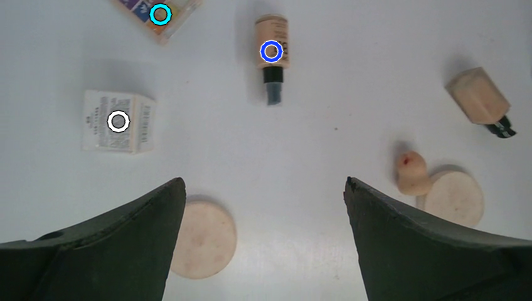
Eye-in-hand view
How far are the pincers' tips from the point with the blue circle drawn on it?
I'd put it at 0.181 m.
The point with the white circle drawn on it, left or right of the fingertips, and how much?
0.135 m left to line up with the point with the white circle drawn on it.
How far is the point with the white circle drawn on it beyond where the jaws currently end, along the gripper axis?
Estimated 0.097 m.
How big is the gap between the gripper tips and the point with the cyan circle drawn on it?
0.252 m, roughly.
